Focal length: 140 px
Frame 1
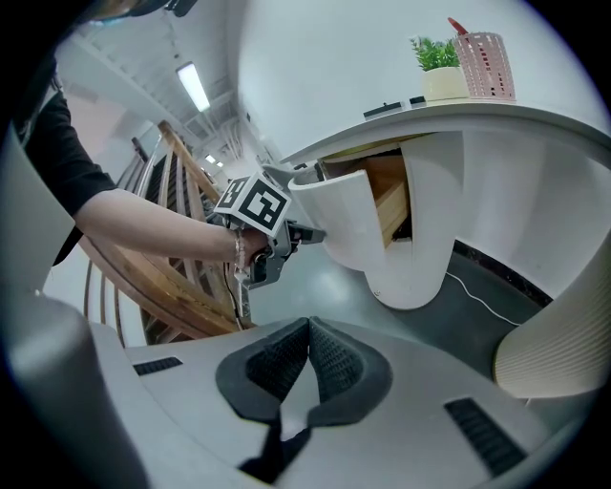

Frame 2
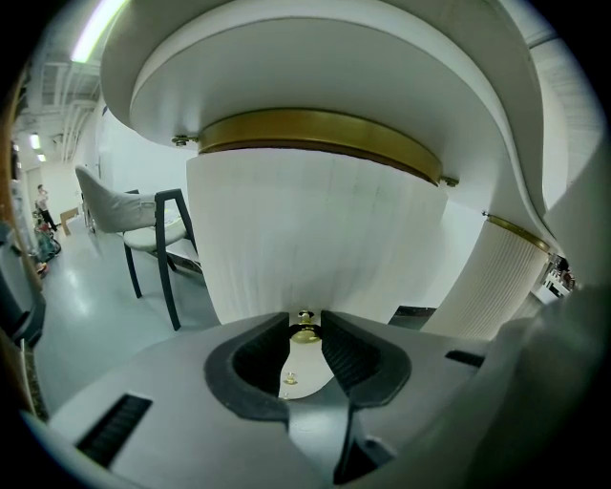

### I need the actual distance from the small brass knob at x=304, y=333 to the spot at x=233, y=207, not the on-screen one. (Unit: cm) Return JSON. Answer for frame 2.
{"value_cm": 11.1}

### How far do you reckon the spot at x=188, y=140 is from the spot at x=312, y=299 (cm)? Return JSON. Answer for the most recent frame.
{"value_cm": 22.5}

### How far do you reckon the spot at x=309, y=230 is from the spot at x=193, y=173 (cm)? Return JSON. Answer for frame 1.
{"value_cm": 258.2}

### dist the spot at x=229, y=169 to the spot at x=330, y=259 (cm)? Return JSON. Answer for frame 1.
{"value_cm": 425.7}

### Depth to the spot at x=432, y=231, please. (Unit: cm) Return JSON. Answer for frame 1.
{"value_cm": 28.0}

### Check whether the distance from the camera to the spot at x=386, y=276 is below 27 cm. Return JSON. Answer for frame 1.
{"value": false}

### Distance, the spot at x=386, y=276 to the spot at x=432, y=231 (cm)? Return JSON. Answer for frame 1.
{"value_cm": 25.8}

